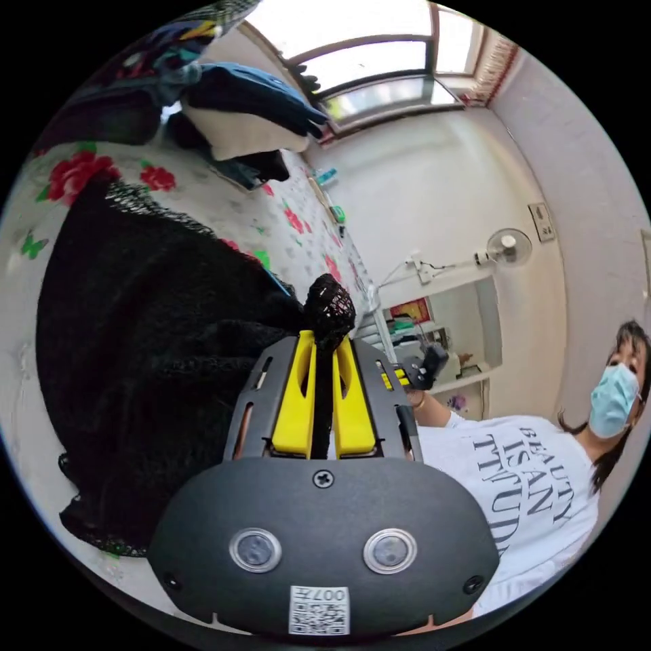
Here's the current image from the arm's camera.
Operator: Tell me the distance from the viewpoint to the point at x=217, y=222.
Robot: about 402mm
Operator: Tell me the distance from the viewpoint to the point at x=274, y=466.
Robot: about 49mm
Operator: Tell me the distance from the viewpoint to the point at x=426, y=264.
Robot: about 2048mm
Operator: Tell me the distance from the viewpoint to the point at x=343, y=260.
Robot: about 1647mm
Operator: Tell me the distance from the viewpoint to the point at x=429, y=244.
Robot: about 1966mm
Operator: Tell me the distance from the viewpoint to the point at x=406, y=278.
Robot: about 2187mm
